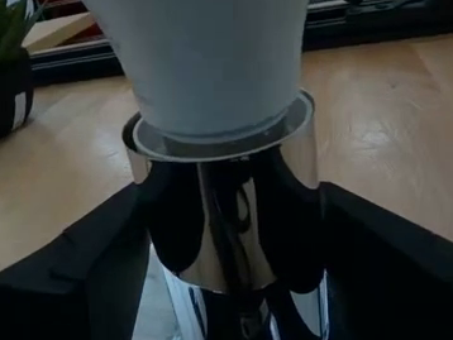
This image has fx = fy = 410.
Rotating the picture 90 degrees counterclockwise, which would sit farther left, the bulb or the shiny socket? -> The bulb.
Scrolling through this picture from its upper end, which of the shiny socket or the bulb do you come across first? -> The bulb.
